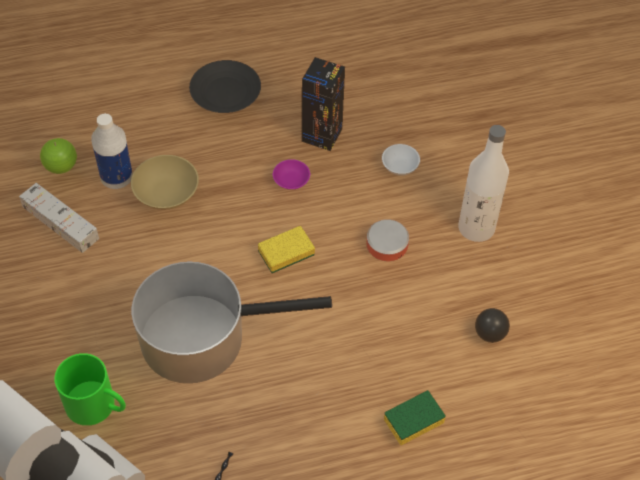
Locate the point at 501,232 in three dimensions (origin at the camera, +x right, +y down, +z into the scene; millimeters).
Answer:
(372, -15, 2320)

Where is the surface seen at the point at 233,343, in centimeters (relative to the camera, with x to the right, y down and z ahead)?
(-15.9, 19.1, 208.5)

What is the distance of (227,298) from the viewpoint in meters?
2.172

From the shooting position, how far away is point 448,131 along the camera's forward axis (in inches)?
97.41

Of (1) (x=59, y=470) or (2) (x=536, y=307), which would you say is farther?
(2) (x=536, y=307)

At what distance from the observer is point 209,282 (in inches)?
85.40

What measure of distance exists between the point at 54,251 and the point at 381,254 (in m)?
0.657

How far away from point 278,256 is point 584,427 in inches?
26.34

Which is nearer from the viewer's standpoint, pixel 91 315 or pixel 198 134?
pixel 91 315

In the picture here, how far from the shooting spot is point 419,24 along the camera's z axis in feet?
8.736

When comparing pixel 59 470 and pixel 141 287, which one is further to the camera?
pixel 141 287

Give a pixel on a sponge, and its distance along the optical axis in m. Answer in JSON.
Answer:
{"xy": [414, 417], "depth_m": 2.045}

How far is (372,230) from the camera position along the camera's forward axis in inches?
89.57

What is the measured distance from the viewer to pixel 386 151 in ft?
7.890

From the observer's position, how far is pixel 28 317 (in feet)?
7.178

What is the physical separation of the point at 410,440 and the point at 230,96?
90.6cm

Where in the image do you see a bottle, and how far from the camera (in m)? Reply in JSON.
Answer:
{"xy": [484, 189], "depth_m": 2.165}

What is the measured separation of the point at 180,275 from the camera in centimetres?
215.7

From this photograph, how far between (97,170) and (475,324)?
2.832 feet
